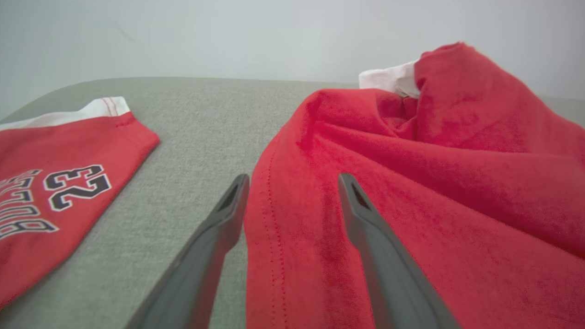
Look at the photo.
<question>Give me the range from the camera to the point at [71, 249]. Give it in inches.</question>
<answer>4.3 inches.</answer>
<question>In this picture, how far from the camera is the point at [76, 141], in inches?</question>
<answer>6.1 inches.</answer>
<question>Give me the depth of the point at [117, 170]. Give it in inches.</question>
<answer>5.7 inches.</answer>
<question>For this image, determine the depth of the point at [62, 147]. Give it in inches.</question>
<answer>5.8 inches.</answer>
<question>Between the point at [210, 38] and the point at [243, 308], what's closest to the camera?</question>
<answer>The point at [243, 308].</answer>
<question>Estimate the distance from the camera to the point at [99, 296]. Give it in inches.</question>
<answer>3.9 inches.</answer>
